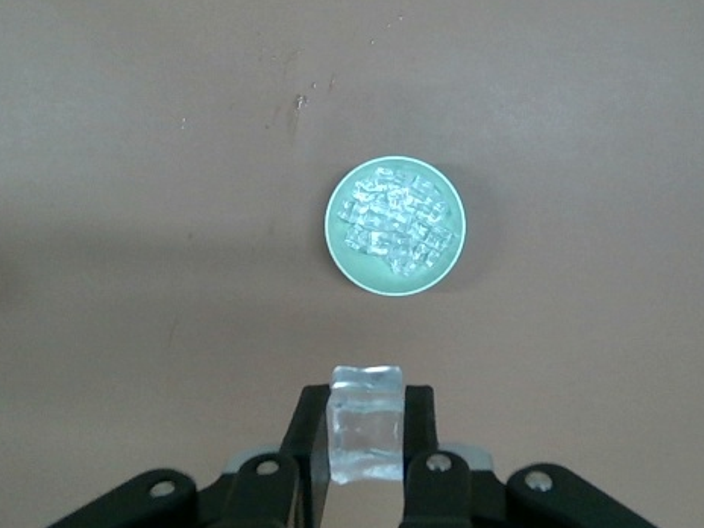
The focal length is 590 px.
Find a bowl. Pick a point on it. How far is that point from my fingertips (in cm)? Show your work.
Where the fingertips would meet: at (366, 418), depth ~ 16.4 cm
Bowl: at (366, 270), depth ~ 59.2 cm
Forward = object depth - fingertip depth = 59.2 - 16.4 = 42.8 cm
Right of the fingertips ~ -2.8 cm
Down from the fingertips ~ 0.7 cm
Total distance = sqrt(forward**2 + right**2 + down**2) = sqrt(42.8**2 + (-2.8)**2 + 0.7**2) = 42.9 cm
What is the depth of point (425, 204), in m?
0.590
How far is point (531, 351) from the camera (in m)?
0.623
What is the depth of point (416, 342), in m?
0.625
